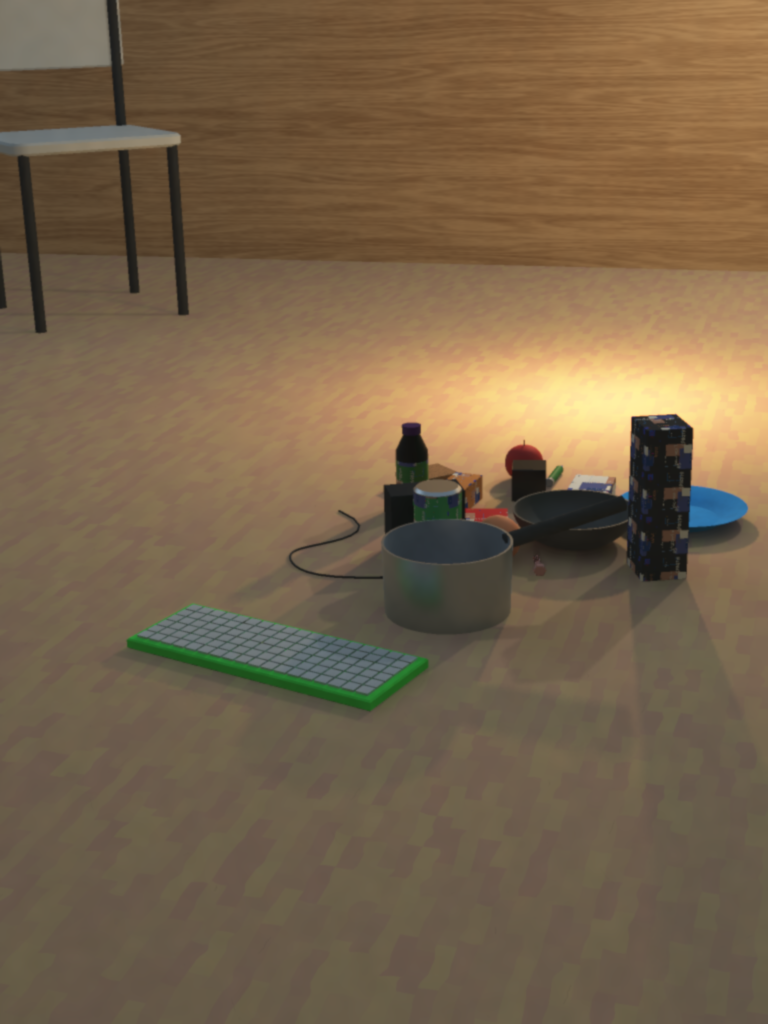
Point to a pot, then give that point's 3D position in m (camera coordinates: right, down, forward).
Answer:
(462, 585), at (0.097, 0.091, 1.800)

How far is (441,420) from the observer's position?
9.077ft

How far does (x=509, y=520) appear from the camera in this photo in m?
2.04

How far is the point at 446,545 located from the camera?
1.96 meters

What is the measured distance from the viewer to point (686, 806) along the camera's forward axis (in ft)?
4.66

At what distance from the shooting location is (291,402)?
9.582 ft

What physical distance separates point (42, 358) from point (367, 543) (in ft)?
4.88

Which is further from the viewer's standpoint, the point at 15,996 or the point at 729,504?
the point at 729,504

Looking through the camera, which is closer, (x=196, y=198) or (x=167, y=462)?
(x=167, y=462)

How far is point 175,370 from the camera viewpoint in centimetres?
320.6

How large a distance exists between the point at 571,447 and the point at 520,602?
2.362 feet

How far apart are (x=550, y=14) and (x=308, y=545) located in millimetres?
2551

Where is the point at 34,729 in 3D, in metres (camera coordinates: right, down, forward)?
(-0.387, 0.241, 1.606)

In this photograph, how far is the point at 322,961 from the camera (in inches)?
47.34

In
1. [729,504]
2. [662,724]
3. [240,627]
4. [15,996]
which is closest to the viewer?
[15,996]

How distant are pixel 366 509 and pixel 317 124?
244.9 centimetres

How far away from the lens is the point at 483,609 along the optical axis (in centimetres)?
182.3

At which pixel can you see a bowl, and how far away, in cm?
(566, 503), 219.5 cm

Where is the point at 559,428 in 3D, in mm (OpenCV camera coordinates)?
(326, -155, 2695)
